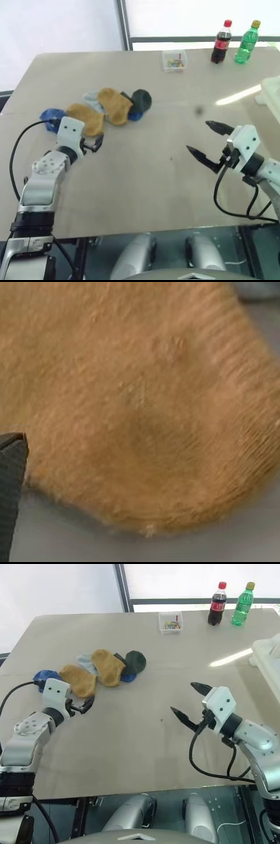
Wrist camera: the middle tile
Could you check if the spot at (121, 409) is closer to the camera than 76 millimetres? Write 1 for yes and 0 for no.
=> 0
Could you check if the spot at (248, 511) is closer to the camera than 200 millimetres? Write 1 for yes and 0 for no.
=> 1
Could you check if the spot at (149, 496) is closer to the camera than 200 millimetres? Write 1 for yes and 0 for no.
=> 1
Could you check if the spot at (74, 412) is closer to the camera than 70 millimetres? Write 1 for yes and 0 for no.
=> 0
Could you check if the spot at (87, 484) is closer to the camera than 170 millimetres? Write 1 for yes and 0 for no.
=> 1
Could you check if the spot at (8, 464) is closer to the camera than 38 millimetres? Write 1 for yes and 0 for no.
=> 0
